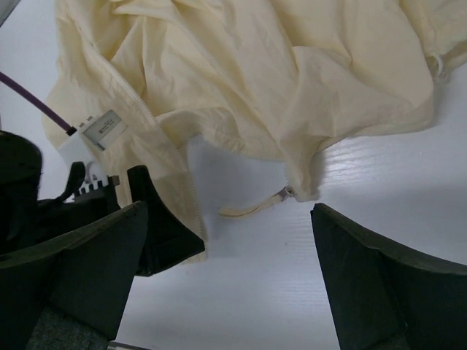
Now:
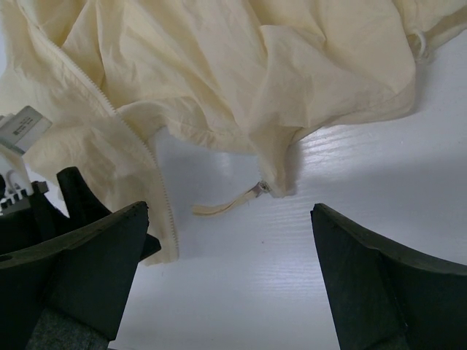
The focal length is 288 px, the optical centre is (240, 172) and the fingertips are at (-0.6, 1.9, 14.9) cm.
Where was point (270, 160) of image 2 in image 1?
[298, 165]
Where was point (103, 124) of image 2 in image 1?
[142, 130]
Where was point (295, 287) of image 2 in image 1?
[316, 288]
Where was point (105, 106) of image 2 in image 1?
[145, 114]
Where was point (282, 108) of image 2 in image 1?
[310, 118]
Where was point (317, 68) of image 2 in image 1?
[344, 84]
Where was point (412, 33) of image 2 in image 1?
[431, 56]
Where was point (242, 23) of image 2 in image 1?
[277, 44]
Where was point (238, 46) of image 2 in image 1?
[273, 64]
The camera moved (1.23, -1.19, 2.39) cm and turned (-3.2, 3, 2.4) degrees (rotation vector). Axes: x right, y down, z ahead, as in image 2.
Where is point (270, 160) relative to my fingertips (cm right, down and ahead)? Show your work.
Same point in image 1: (298, 165)
Lens distortion: small
Corrected for the turn = (298, 165) rotated by (3.2, -3, -2.4) degrees = (282, 147)
Disparity in y = 147 − 160 = -13 px
Pixels from centre = 147 − 172 = -25 px
Depth = (focal length × move down − pixels from centre × move ahead) ÷ disparity = (288 × (-1.19) − (-25) × 2.39) ÷ (-13) = (-342.72 − (-59.75)) ÷ (-13) = -282.97 ÷ (-13) = 21.8 cm
Right of the camera = (x − centre x) × depth ÷ focal length = (270 − 240) × 21.8 ÷ 288 = 2.3 cm
Down from the camera = (y − centre y) × depth ÷ focal length = (160 − 172) × 21.8 ÷ 288 = -0.9 cm
Offset = (right, down, depth) − fingertips = (2.3, -0.9, 21.8) − (-0.6, 1.9, 14.9) = (2.9, -2.8, 6.9) cm
Is that point where the fingertips would close? no
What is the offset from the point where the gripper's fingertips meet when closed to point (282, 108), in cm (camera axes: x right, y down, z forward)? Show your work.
Same point in image 1: (310, 118)
Lens distortion: small, but the parallax is too slight for a reliable depth
Estimated depth ≈ 20.1 cm
Right of the camera = (x − centre x) × depth ÷ focal length = (282 − 240) × 20.1 ÷ 288 = 2.9 cm
Down from the camera = (y − centre y) × depth ÷ focal length = (108 − 172) × 20.1 ÷ 288 = -4.5 cm
Offset = (right, down, depth) − fingertips = (2.9, -4.5, 20.1) − (-0.6, 1.9, 14.9) = (3.5, -6.4, 5.2) cm
Is that point where the fingertips would close? no
